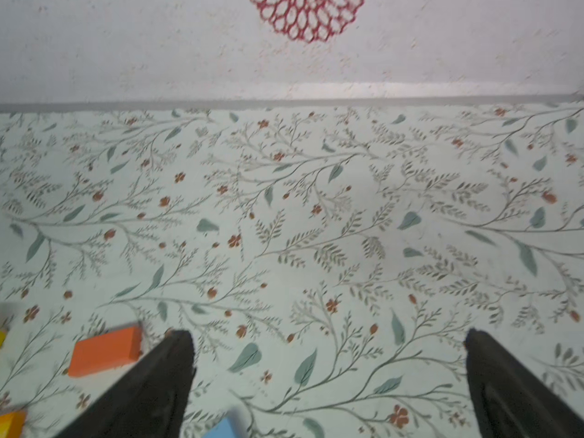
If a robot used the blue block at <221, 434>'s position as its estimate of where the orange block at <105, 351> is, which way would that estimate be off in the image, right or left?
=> right
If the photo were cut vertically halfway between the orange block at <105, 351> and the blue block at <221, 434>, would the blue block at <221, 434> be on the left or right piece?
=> right
